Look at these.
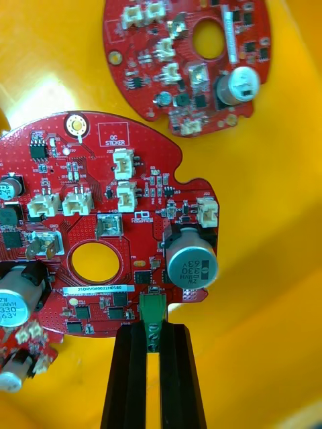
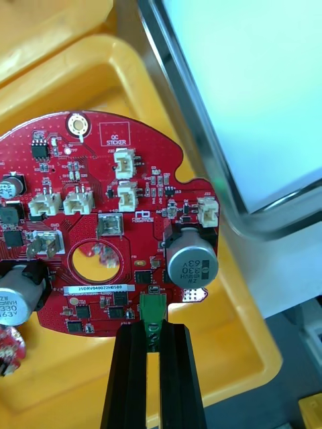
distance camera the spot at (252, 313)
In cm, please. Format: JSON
{"answer_cm": 21.3}

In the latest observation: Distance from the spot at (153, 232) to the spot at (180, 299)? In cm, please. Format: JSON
{"answer_cm": 3.5}

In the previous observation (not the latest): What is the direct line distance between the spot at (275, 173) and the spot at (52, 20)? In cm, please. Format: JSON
{"answer_cm": 15.0}

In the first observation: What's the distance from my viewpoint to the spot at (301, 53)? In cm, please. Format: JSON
{"answer_cm": 14.7}

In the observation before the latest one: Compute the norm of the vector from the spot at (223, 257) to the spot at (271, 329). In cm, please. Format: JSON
{"answer_cm": 5.8}

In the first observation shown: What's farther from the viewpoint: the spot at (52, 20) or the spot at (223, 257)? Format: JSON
{"answer": "spot at (223, 257)"}

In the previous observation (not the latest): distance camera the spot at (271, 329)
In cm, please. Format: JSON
{"answer_cm": 17.4}

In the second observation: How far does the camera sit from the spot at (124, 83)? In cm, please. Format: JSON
{"answer_cm": 15.6}

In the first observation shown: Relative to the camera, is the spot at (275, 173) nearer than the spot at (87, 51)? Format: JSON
{"answer": false}

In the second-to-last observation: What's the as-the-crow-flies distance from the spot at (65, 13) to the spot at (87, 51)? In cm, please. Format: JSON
{"answer_cm": 2.0}

